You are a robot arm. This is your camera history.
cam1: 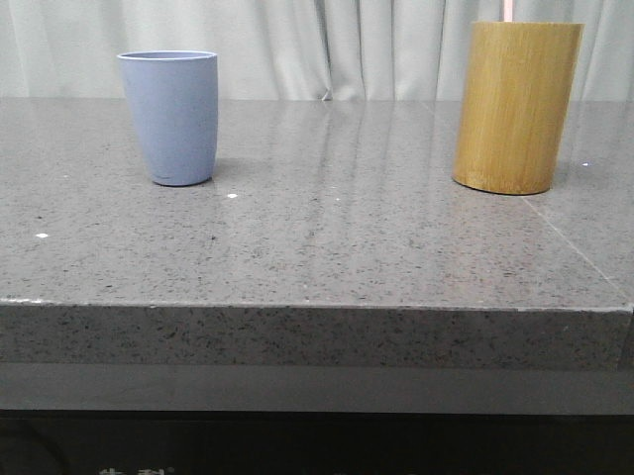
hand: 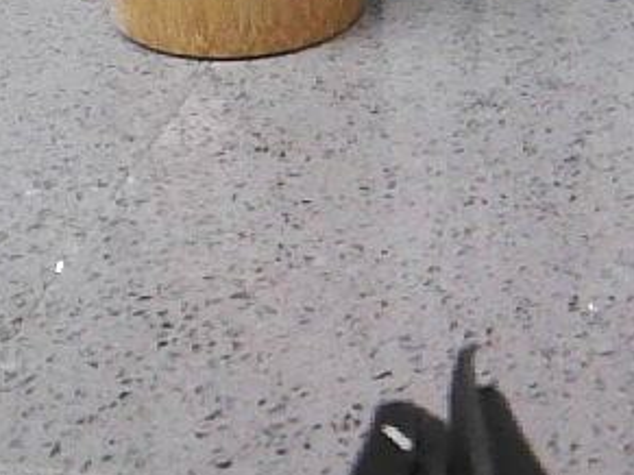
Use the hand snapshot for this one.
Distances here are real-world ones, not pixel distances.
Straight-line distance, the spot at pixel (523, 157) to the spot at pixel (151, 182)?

9.3 centimeters

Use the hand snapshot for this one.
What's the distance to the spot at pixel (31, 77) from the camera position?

31.8 centimeters

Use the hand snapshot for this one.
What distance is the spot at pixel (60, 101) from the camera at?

30.6 centimeters

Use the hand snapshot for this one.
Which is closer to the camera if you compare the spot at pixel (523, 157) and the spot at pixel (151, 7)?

The spot at pixel (523, 157)

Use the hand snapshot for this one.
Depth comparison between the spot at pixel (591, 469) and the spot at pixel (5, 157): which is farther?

The spot at pixel (5, 157)

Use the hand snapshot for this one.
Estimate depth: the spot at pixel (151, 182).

26.8 centimeters

